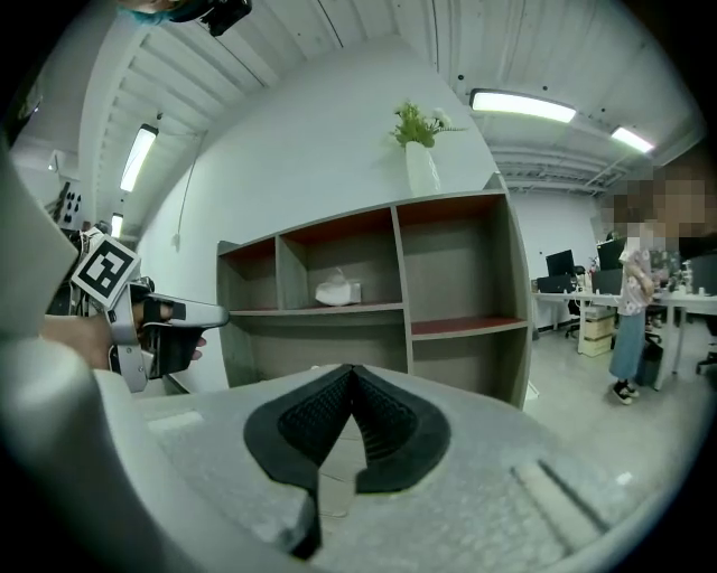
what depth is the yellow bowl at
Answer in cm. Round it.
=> I can't spot any yellow bowl.
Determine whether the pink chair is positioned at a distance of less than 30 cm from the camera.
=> I can't answer that: there isn't a pink chair in the photo.
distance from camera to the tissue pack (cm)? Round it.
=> ~40 cm
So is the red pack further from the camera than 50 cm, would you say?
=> There isn't a red pack in this view.
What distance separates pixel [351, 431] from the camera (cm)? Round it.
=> ~36 cm
